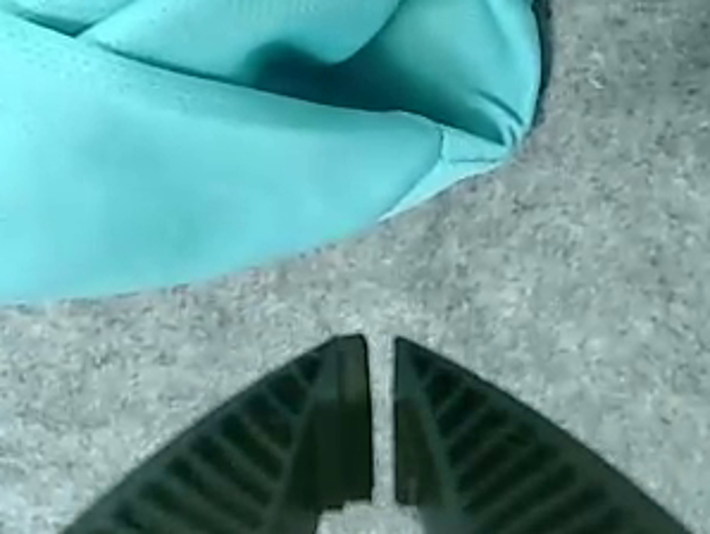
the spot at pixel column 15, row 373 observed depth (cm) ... 21.9
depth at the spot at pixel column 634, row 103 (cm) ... 18.3
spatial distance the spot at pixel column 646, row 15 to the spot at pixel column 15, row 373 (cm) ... 13.8
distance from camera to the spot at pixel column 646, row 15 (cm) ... 17.9
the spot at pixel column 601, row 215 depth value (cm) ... 19.2
